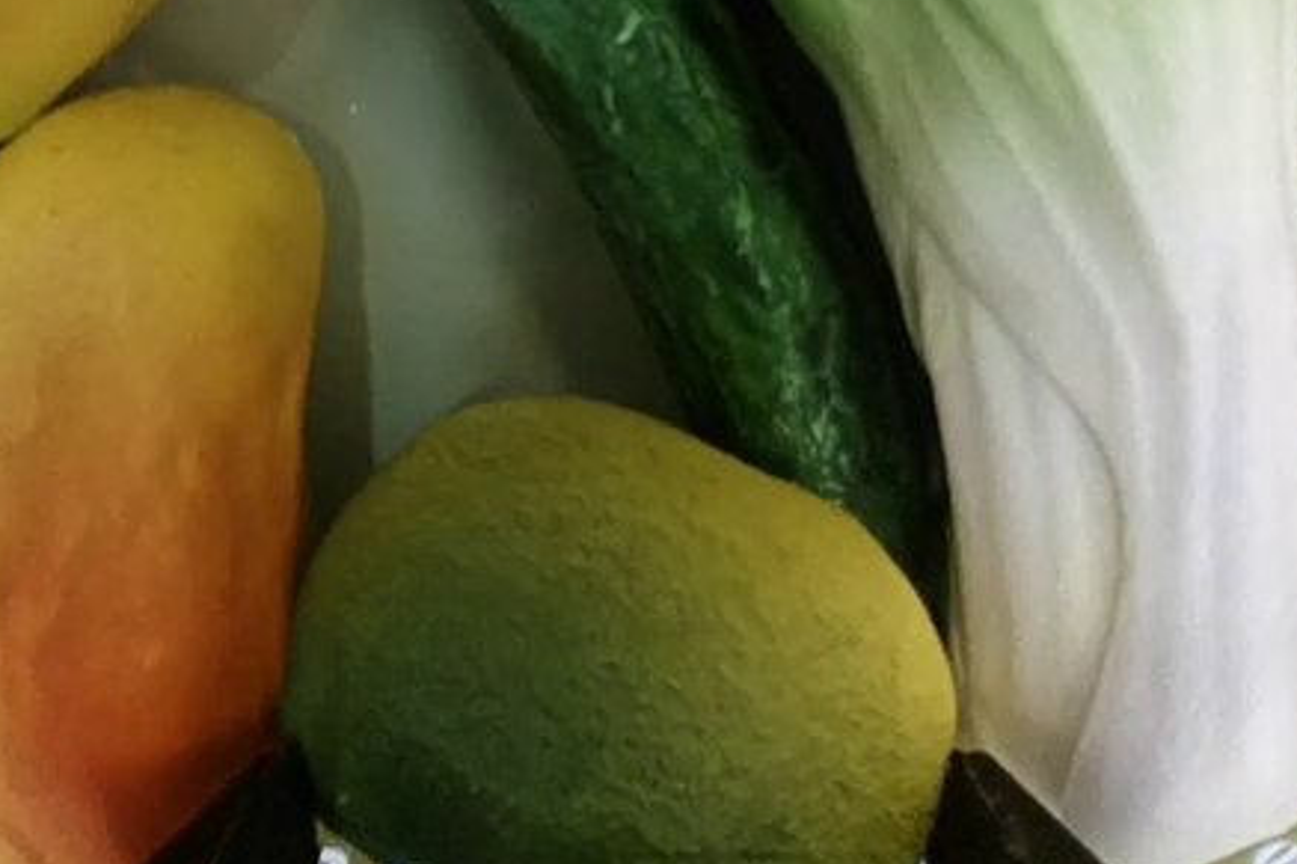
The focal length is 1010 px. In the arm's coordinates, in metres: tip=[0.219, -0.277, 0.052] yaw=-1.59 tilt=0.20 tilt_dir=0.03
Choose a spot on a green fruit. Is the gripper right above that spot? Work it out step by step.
Green fruit: at (630, 696)
Where the gripper would land: (623, 808)
Error right in the picture ≈ 0.001 m
Error up in the picture ≈ 0.024 m
Picture right, in the arm's axes = (cos(yaw), sin(yaw)) = (cos(-1.59), sin(-1.59)) = (-0.019, -1.000)
Picture up, in the arm's axes = (-sin(yaw), cos(yaw)) = (1.000, -0.019)
Move = error right × picture right + error up × picture up = 0.001 × (-0.019, -1.000) + 0.024 × (1.000, -0.019) = (0.024, -0.001) m
Goal = tip + move = (0.219, -0.277) + (0.024, -0.001) = (0.243, -0.278) m
Length of the move = √(0.024² + (-0.001)²) = 0.024 m
Lined up (within 0.02 m)? 0.024 ≥ 0.02, so no
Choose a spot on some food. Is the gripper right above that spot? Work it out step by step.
Food: at (66, 488)
Where the gripper would land: (623, 808)
Error right in the picture ≈ -0.050 m
Error up in the picture ≈ 0.037 m
Picture right, in the arm's axes = (cos(yaw), sin(yaw)) = (cos(-1.59), sin(-1.59)) = (-0.019, -1.000)
Picture up, in the arm's axes = (-sin(yaw), cos(yaw)) = (1.000, -0.019)
Move = error right × picture right + error up × picture up = -0.050 × (-0.019, -1.000) + 0.037 × (1.000, -0.019) = (0.038, 0.049) m
Goal = tip + move = (0.219, -0.277) + (0.038, 0.049) = (0.257, -0.228) m
Length of the move = √(0.038² + 0.049²) = 0.062 m
Lined up (within 0.02 m)? 0.062 ≥ 0.02, so no
